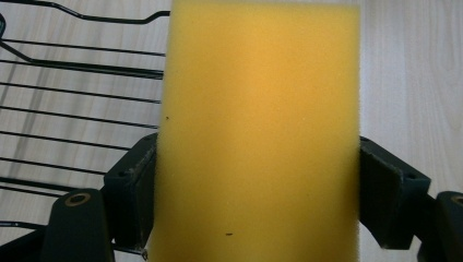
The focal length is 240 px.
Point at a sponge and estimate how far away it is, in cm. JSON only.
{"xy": [257, 131], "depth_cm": 7.6}
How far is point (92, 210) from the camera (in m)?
0.06
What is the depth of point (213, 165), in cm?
7.6
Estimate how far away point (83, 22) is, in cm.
21.7
